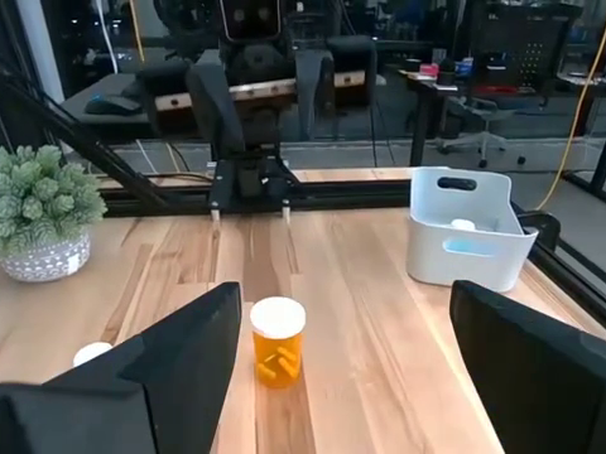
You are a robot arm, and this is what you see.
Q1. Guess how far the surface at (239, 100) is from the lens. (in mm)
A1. Approx. 329 mm

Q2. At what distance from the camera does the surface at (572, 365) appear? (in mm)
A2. Approx. 62 mm

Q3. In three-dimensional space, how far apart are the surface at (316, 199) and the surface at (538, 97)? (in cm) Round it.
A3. Approx. 218 cm

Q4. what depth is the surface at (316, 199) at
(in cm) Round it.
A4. Approx. 66 cm

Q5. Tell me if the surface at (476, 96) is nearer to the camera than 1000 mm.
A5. Nope

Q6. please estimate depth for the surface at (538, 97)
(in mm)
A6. Approx. 2261 mm

